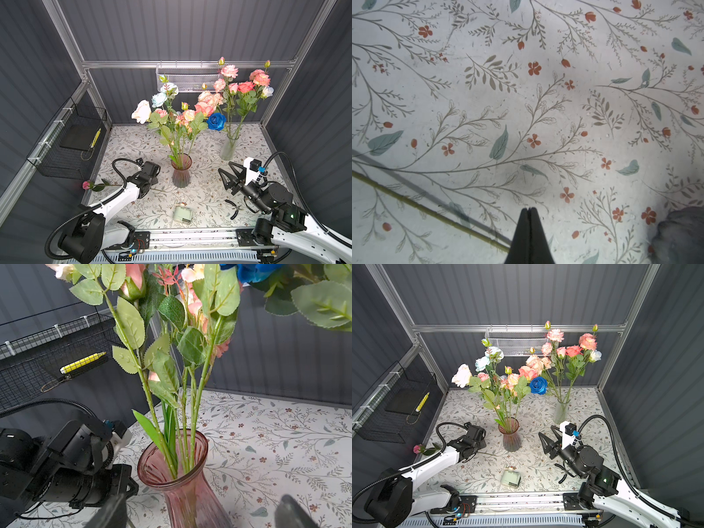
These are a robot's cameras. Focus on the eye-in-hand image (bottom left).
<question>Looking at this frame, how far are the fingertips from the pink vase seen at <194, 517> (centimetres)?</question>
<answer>Approx. 24.4 cm.</answer>
